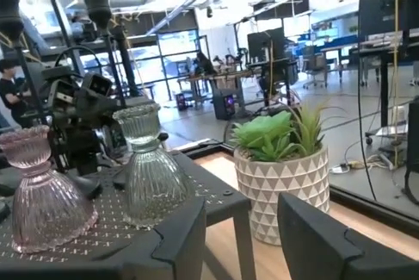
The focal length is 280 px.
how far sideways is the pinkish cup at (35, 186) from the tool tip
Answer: Left 159 mm
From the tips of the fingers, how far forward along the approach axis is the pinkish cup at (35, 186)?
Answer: 107 mm
